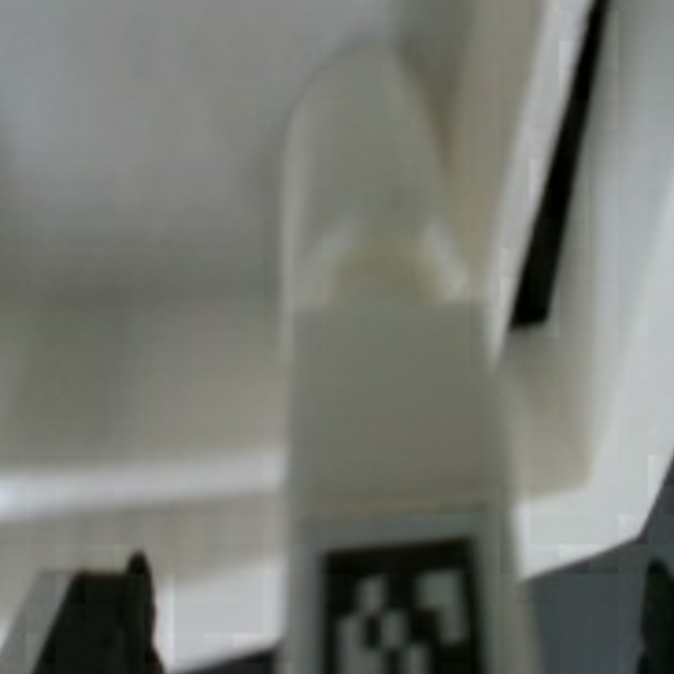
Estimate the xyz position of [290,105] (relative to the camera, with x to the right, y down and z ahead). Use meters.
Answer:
(-0.009, -0.026, 0.117)

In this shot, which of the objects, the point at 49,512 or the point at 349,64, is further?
the point at 49,512

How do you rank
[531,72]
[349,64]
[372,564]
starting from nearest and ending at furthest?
[372,564], [531,72], [349,64]

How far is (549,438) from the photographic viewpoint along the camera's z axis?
0.143 meters

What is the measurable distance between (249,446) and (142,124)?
4.2 cm

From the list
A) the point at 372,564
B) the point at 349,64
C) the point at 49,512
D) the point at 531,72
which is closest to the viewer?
the point at 372,564

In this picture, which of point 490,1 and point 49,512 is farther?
point 49,512

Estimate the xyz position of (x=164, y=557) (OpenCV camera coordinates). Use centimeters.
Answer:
(-4.0, 2.9, 13.8)

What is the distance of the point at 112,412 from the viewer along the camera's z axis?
0.123 m

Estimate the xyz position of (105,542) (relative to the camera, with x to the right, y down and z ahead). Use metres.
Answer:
(-0.053, 0.027, 0.139)

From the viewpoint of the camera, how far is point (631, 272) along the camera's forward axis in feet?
0.377

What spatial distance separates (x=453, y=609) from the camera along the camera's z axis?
6.8 cm

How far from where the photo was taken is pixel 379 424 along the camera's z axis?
8.3 cm

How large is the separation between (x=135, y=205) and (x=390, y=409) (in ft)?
0.223

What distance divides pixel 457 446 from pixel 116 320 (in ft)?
0.274

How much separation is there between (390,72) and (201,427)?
5.7 cm

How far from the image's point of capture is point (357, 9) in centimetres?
11.0

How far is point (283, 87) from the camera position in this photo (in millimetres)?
115

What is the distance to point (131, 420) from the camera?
0.403 ft

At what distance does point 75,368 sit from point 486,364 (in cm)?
8.6

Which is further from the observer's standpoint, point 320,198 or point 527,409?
point 527,409

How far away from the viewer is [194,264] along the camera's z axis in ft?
0.436

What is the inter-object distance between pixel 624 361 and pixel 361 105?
0.063 metres
